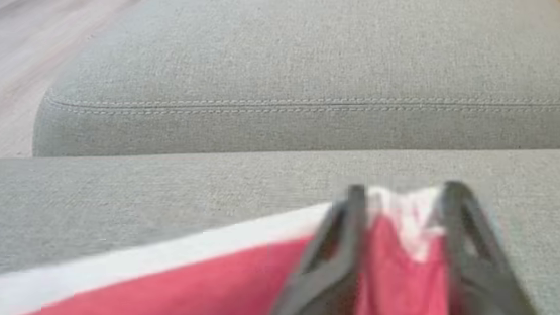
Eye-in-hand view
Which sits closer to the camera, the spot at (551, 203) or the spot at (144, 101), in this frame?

the spot at (551, 203)

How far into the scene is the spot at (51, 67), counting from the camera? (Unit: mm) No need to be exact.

1458 mm

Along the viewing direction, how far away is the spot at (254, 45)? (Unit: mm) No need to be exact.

472 mm

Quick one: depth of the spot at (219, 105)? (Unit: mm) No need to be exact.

440 mm

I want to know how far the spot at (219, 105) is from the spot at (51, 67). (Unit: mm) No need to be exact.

1165 mm

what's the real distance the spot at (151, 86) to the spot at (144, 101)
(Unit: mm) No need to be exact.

15 mm

